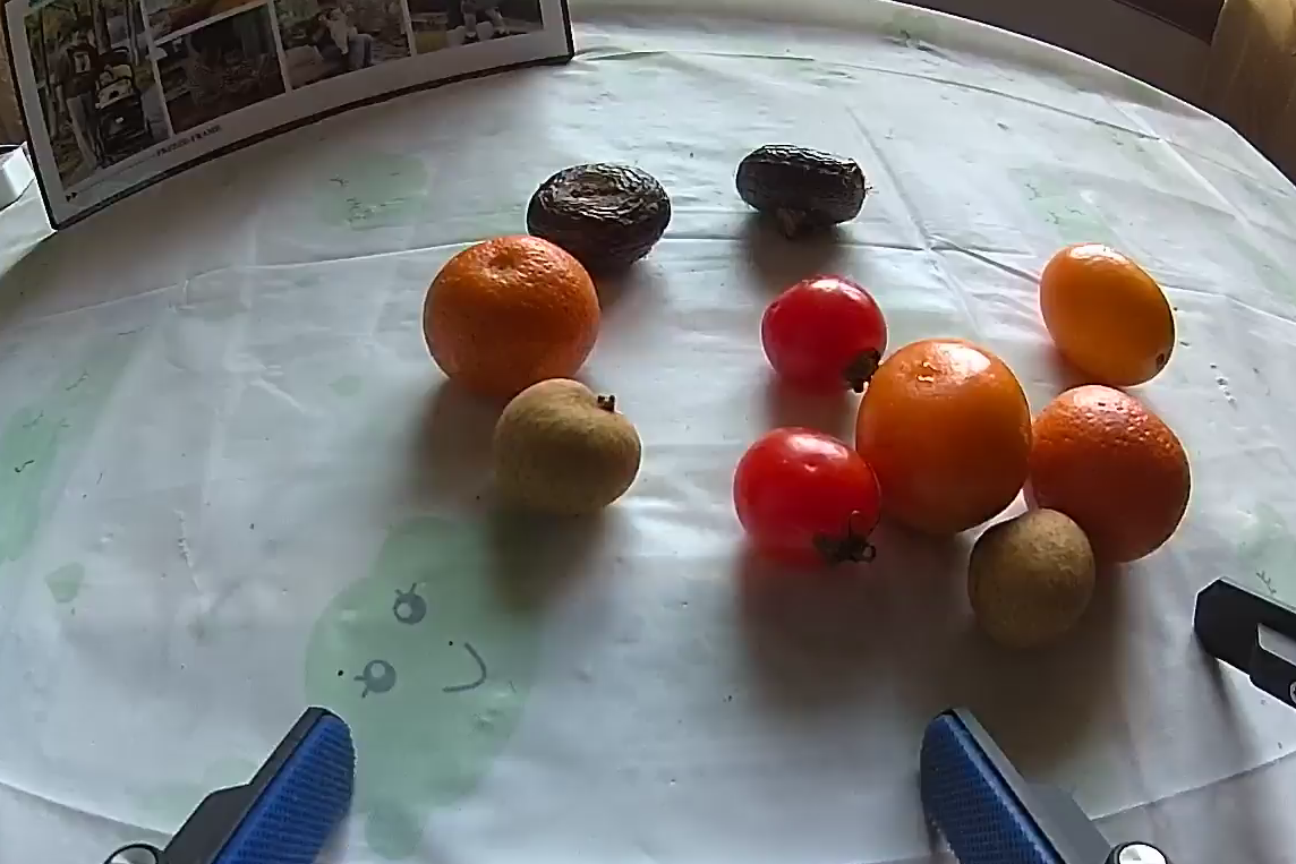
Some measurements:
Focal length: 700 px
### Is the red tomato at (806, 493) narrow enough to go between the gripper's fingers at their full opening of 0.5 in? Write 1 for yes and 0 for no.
0

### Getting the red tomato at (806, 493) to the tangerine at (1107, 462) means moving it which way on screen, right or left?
right

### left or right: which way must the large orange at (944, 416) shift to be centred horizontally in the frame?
left

